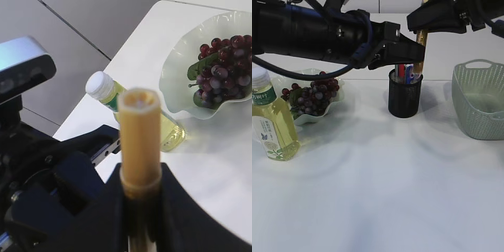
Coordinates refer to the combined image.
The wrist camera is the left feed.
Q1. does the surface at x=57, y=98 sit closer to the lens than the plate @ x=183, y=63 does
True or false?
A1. false

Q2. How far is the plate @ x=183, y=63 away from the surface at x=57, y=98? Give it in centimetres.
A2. About 100.2 centimetres, straight-line.

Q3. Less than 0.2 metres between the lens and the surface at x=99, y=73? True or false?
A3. false

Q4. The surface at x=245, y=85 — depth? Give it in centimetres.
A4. Close to 38.5 centimetres.

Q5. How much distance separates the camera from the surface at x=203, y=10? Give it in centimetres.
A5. That's 61.3 centimetres.

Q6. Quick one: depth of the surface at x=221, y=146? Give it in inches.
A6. It's roughly 16.8 inches from the lens.

